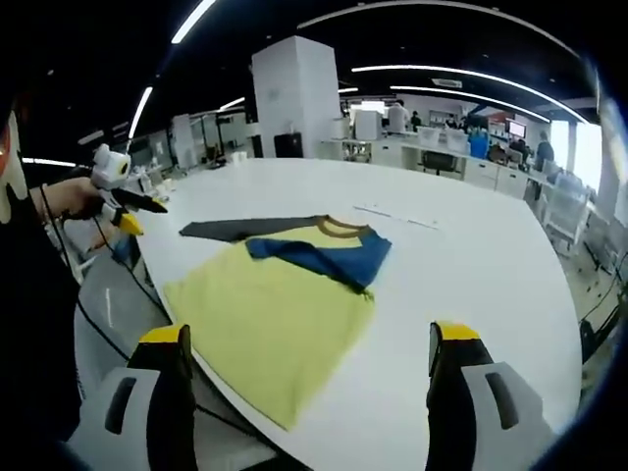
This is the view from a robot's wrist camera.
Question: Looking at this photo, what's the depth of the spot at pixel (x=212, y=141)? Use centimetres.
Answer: 529.3 cm.

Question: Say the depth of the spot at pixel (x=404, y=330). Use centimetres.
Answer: 25.7 cm.

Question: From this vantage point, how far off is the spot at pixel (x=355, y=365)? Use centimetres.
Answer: 22.3 cm.

